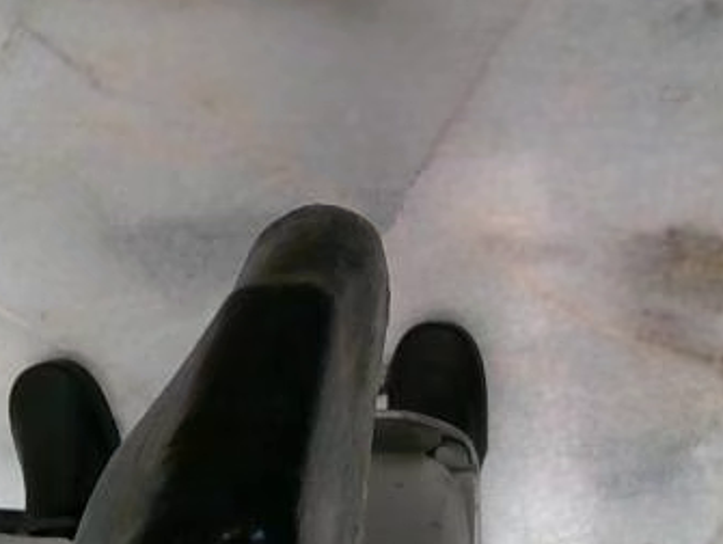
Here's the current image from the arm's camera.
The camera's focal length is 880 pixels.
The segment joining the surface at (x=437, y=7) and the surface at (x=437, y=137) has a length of 98 millimeters.
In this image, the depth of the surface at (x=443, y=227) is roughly 646 millimeters.
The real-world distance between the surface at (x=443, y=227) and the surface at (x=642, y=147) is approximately 159 millimeters.
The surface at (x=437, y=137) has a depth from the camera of 645 millimeters.
